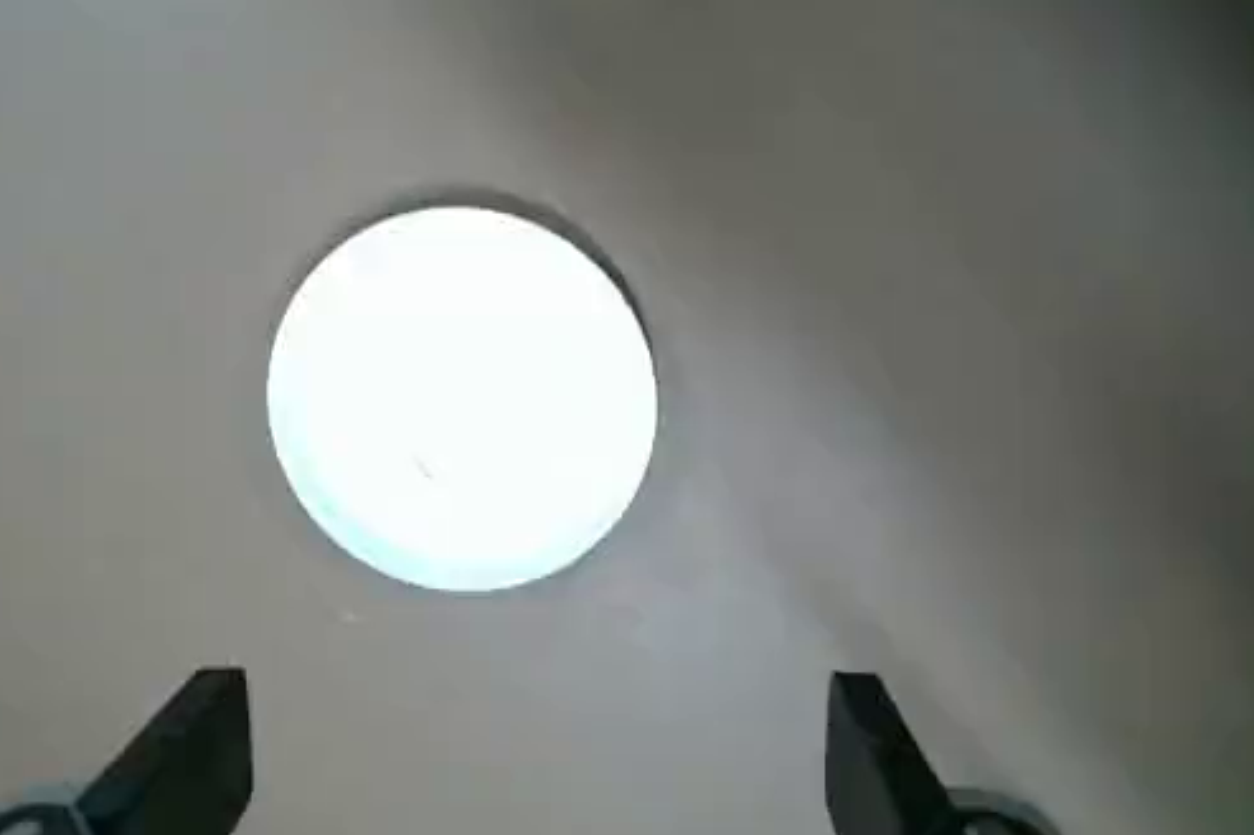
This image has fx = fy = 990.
<question>Could a parallel gripper set to 7.8 cm close around the white disc at pixel (x=465, y=394)? Reply YES or NO.</question>
<answer>NO</answer>
